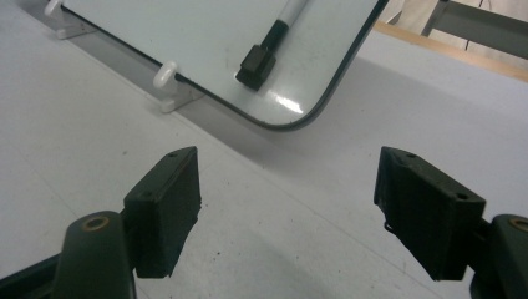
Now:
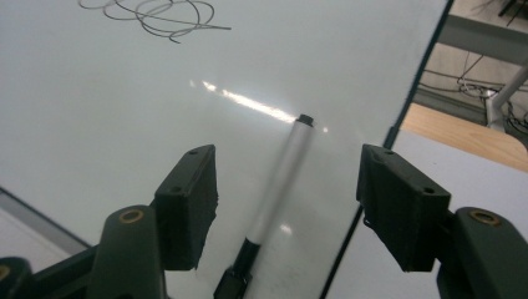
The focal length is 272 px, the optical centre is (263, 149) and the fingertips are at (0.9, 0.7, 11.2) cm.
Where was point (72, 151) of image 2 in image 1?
out of view
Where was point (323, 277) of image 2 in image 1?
[340, 59]
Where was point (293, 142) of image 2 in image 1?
out of view
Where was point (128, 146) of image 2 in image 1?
out of view
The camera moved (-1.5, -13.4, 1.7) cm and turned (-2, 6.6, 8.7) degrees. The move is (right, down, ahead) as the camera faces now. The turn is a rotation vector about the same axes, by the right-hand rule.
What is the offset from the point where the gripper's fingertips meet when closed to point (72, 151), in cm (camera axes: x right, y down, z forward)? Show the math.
Same point in image 1: out of view, so can't triangulate
Depth by eye ≈ 19.5 cm
Right of the camera = (x − centre x) × depth / focal length = (72 − 263) × 19.5 / 272 = -13.7 cm
Down from the camera = (y − centre y) × depth / focal length = (151 − 149) × 19.5 / 272 = 0.1 cm
From the fingertips = (right, down, depth) − fingertips = (-13.7, 0.1, 19.5) − (0.9, 0.7, 11.2) = (-14.6, -0.6, 8.3) cm
Between the fingers? no
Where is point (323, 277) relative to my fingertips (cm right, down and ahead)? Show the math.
Same point in image 1: (340, 59)
Lens distortion: small
Without the rotation = (340, 59) rotated by (2, -6.6, -8.7) degrees = (293, 42)
Shift in y = 42 − 277 = -235 px
Pixels from centre = 42 − 149 = -107 px
Depth = (focal length × move down − pixels from centre × move ahead) / shift = (272 × (-13.4) − (-107) × 1.7) / (-235) = (-3644.8 − (-181.9)) / (-235) = -3462.9 / (-235) = 14.7 cm
Right of the camera = (x − centre x) × depth / focal length = (323 − 263) × 14.7 / 272 = 3.2 cm
Down from the camera = (y − centre y) × depth / focal length = (277 − 149) × 14.7 / 272 = 6.9 cm
From the fingertips = (right, down, depth) − fingertips = (3.2, 6.9, 14.7) − (0.9, 0.7, 11.2) = (2.3, 6.2, 3.5) cm
Between the fingers? no
